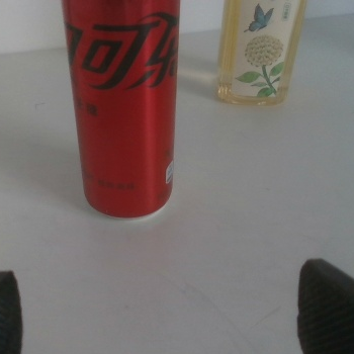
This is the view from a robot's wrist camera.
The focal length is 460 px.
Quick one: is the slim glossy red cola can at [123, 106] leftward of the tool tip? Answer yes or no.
Yes
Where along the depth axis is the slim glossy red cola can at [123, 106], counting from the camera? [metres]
~0.233 metres
